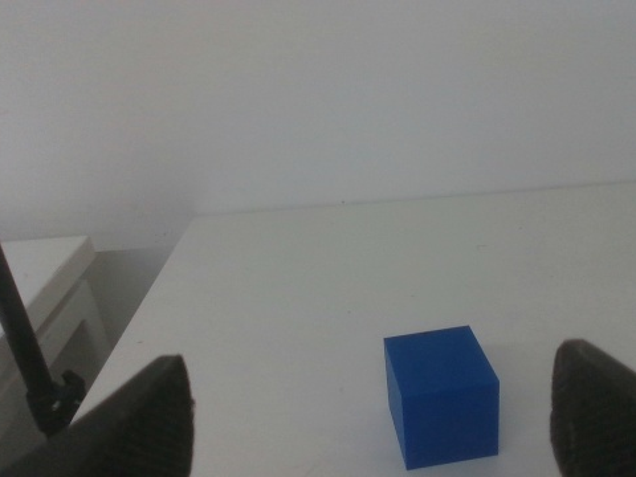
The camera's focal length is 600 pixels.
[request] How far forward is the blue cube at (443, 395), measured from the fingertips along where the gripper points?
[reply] Looks like 14.2cm.
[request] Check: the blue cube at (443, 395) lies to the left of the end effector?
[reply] no
